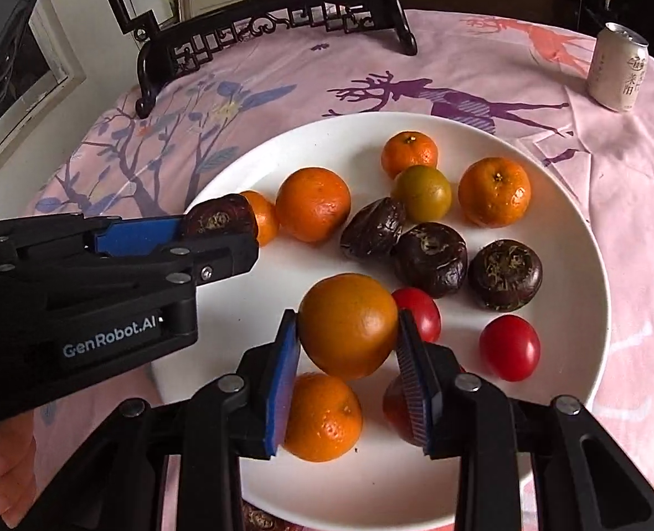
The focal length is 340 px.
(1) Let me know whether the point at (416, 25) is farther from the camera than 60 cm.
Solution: nope
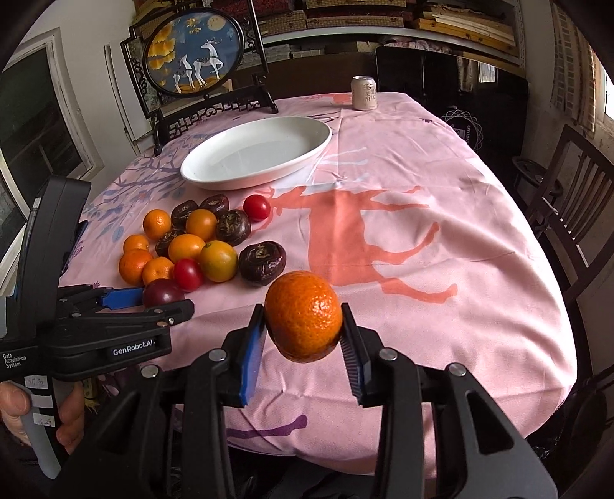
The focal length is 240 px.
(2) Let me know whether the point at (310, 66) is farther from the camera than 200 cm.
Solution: nope
